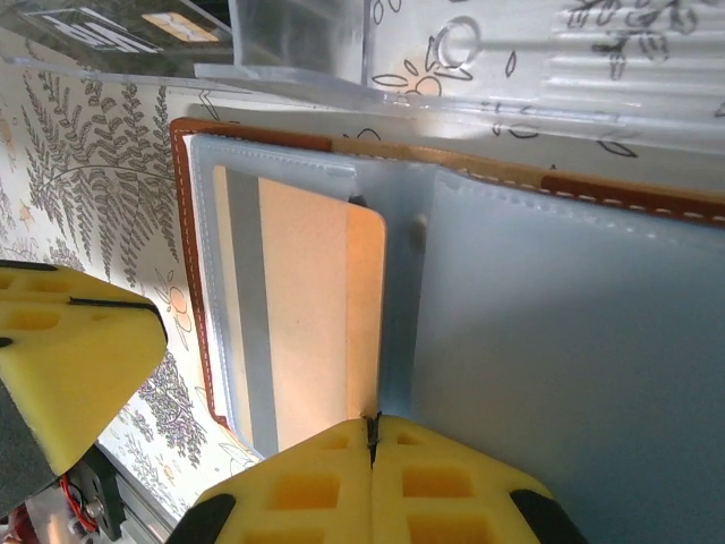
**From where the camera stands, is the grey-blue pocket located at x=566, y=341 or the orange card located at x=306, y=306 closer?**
grey-blue pocket

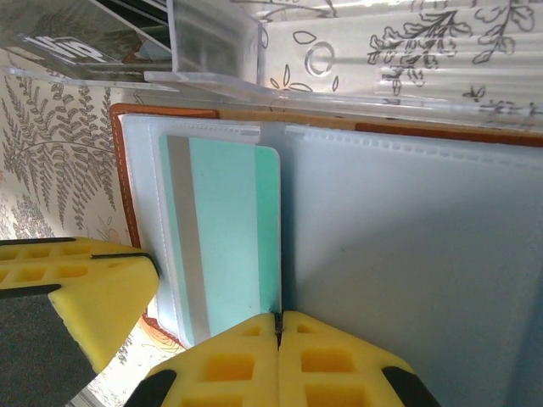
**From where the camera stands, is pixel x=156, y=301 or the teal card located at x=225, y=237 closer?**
teal card located at x=225, y=237

